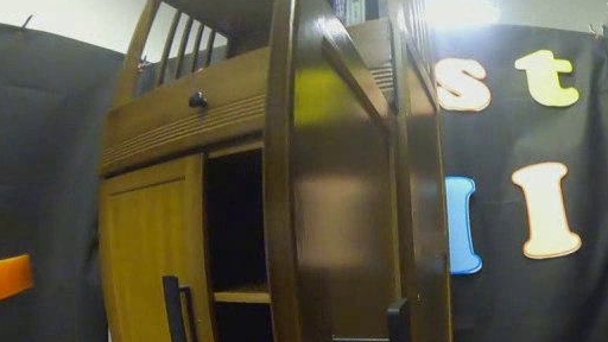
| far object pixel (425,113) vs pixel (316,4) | Pixel (425,113). |
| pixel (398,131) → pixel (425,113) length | 17 centimeters. |
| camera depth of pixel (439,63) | 118 centimeters. |
